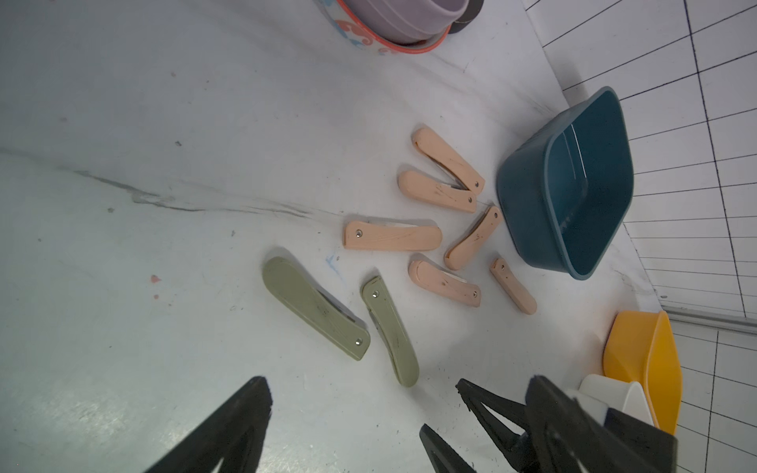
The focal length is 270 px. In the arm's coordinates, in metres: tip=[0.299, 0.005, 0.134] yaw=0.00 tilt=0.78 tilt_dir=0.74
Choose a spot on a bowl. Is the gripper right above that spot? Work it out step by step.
Bowl: pixel (345, 20)
Where the gripper would land: (298, 318)
Error right in the picture ~ 0.019 m
Error up in the picture ~ 0.183 m
Picture right, in the arm's axes = (cos(yaw), sin(yaw)) = (cos(0.00), sin(0.00)) = (1.000, 0.000)
Picture up, in the arm's axes = (-sin(yaw), cos(yaw)) = (0.000, 1.000)
Move = error right * picture right + error up * picture up = 0.019 * (1.000, 0.000) + 0.183 * (0.000, 1.000) = (0.019, 0.183) m
Target = tip + move = (0.299, 0.005) + (0.019, 0.183) = (0.318, 0.188) m
Length of the move = sqrt(0.019**2 + 0.183**2) = 0.184 m
Lined up (within 0.02 m)? 0.184 >= 0.02, so no
